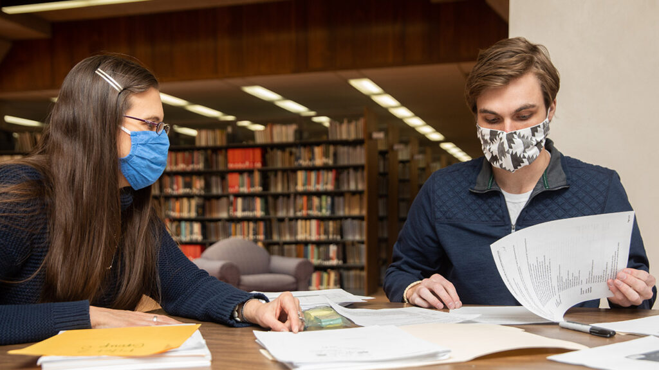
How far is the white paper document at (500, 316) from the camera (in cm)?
112.7
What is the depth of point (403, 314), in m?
1.093
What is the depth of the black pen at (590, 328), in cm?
95.0
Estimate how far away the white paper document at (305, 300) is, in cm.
136.3
